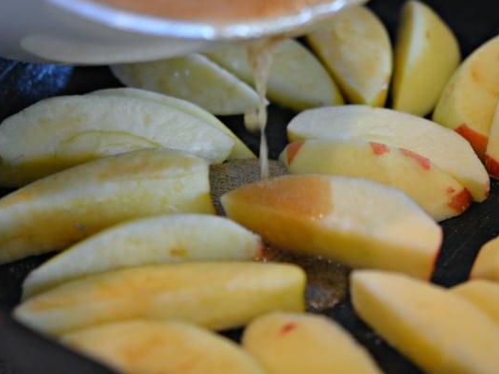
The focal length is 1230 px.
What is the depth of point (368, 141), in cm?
36.0
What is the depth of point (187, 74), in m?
0.387
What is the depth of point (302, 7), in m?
0.298
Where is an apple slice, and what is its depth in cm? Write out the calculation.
Position in the image: (167, 296)
Opposite edges: (14, 310), (303, 284)
Apparent size = √((303 - 14)² + (310 - 284)²) = 290 px
Real size ≈ 7.2 cm
Depth = focal length × real size / apparent size = 1230 × 7.2 / 290 = 30.5 cm
